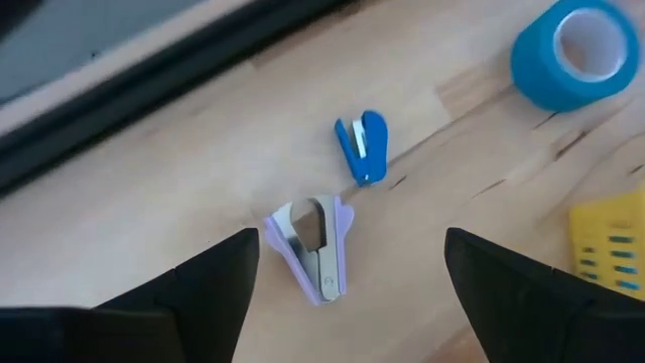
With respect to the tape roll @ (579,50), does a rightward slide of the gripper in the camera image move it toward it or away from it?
toward it
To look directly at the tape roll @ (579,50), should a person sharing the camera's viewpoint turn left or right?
right
